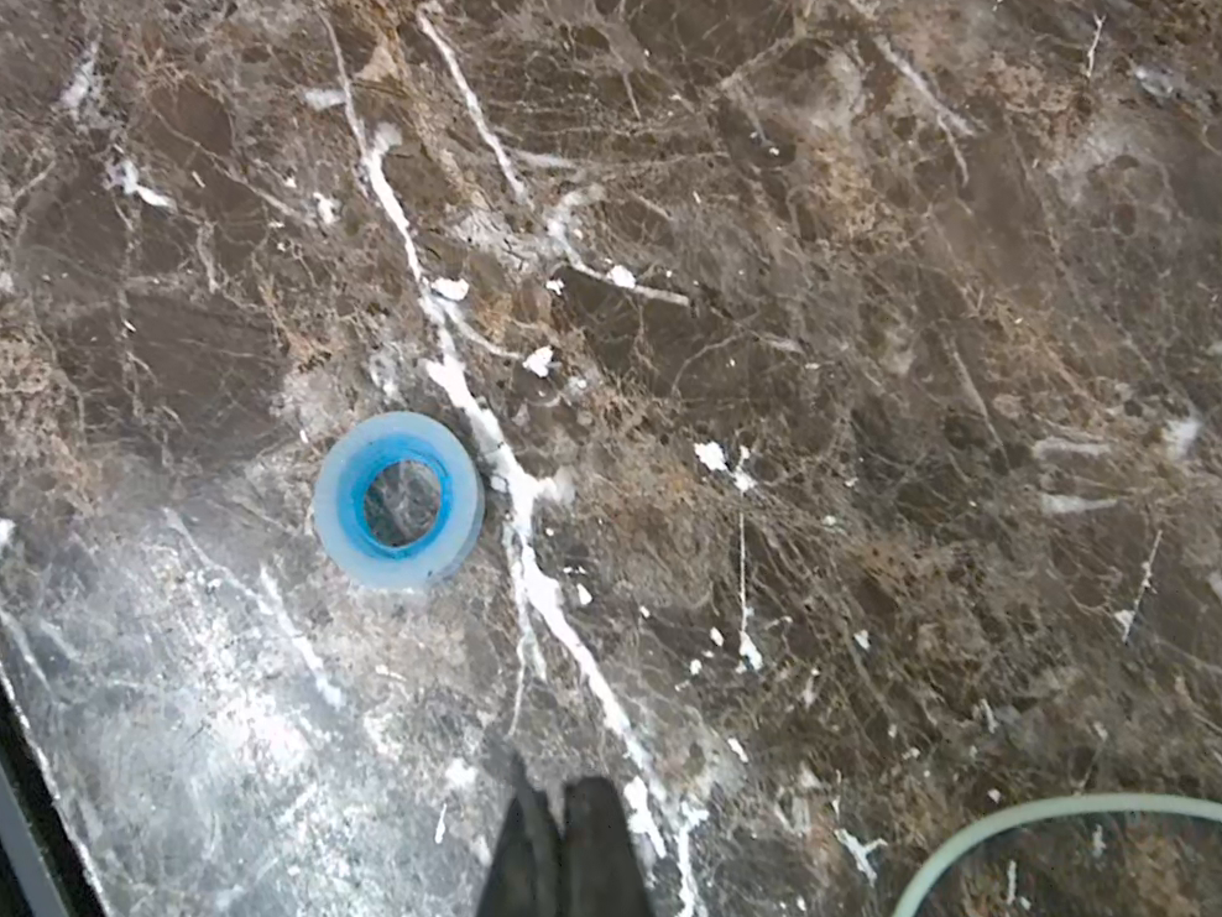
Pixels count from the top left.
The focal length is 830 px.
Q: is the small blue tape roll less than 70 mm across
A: yes
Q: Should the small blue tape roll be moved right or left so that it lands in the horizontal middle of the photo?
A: right
